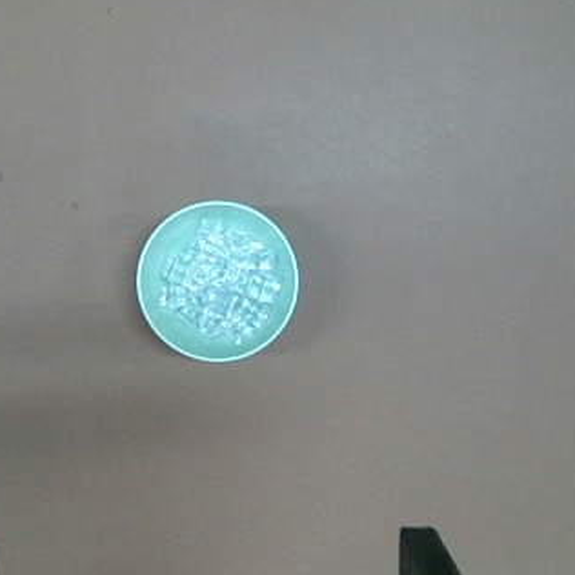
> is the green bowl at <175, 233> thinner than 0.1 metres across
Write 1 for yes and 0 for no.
0
